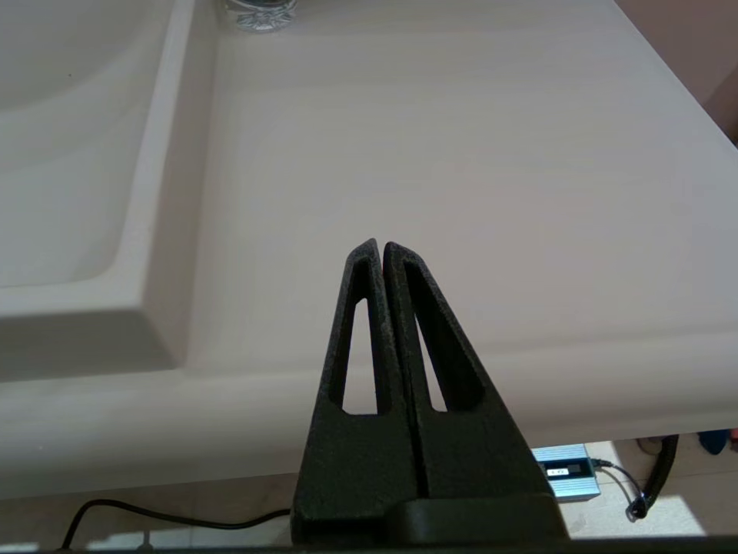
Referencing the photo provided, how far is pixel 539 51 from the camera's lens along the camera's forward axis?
412mm

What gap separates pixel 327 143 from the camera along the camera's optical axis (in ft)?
1.13

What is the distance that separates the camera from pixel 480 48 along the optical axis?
0.41 metres

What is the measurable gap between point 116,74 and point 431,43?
0.27 meters

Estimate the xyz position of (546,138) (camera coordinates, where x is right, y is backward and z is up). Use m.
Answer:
(0.125, -0.352, 0.097)

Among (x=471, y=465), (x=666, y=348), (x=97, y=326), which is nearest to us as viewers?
(x=471, y=465)

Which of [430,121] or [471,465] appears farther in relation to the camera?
[430,121]

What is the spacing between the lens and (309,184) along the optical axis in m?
0.32

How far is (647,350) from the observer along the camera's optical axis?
25.3cm

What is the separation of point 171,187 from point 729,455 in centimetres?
132.8

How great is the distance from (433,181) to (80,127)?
29.4 centimetres

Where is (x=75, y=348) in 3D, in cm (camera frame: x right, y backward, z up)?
(-13.1, -21.4, -3.2)

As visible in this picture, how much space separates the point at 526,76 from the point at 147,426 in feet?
1.19

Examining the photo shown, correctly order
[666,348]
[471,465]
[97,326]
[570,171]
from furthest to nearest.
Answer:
1. [570,171]
2. [666,348]
3. [97,326]
4. [471,465]

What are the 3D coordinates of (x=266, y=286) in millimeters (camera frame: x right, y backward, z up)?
(-57, -272, -5)

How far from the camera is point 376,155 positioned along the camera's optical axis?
13.28 inches

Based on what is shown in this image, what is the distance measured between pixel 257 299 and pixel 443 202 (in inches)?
5.17

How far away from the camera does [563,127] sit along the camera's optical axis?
35.9 centimetres

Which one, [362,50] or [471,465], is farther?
[362,50]

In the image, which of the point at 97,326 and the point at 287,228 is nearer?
the point at 97,326

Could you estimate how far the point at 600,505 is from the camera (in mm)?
1033

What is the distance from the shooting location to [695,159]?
34.3 centimetres

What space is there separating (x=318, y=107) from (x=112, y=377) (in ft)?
0.77
